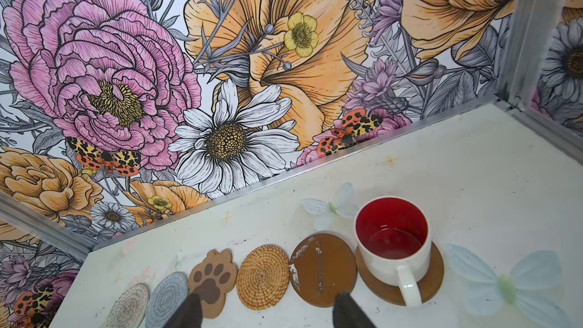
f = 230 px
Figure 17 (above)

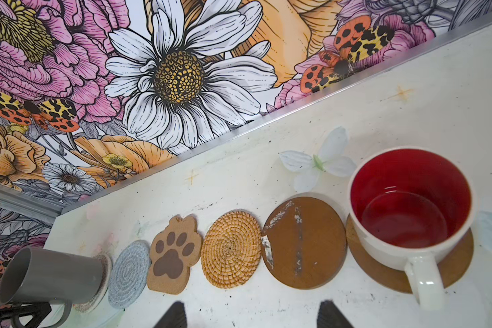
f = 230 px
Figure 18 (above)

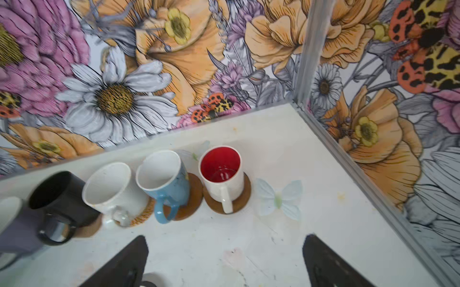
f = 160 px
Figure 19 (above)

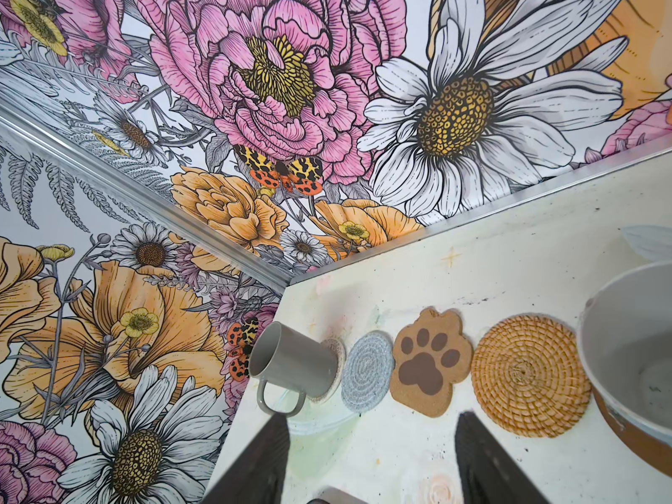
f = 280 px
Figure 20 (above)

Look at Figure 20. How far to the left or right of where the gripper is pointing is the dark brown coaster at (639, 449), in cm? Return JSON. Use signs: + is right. {"right_cm": 19.0}
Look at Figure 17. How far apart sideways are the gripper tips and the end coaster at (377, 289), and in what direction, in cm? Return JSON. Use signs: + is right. {"right_cm": 15.6}
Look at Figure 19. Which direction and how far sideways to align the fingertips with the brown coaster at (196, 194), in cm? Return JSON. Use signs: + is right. {"right_cm": -6.1}
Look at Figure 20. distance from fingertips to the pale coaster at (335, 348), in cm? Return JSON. {"answer_cm": 41.3}
